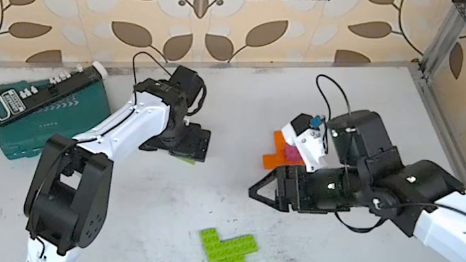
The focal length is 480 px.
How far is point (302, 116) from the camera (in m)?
0.73
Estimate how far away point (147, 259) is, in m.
0.91
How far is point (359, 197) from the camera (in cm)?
59.1
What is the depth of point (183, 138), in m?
0.90
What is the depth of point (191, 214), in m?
0.97
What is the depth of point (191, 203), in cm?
98.3
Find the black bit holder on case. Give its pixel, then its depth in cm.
(2, 105), 106.8 cm
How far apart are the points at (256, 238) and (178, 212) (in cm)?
16.1
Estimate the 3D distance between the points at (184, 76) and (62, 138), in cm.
29.6
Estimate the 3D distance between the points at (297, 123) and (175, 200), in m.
0.35
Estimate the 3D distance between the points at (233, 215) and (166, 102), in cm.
34.7
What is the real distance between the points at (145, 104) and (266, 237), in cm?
39.9
